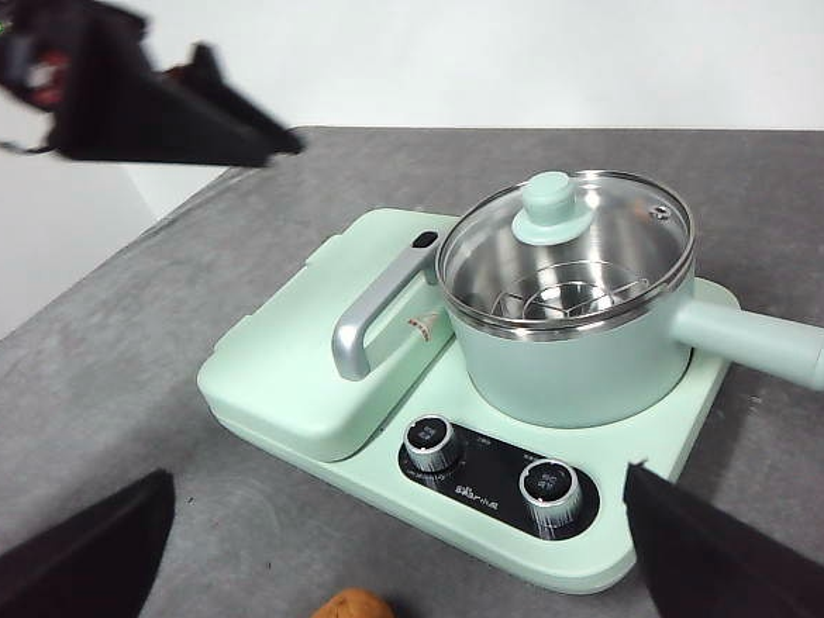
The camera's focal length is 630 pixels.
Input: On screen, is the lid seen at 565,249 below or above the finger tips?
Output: Above.
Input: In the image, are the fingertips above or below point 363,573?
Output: Above.
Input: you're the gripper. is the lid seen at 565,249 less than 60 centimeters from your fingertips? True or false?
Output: True.
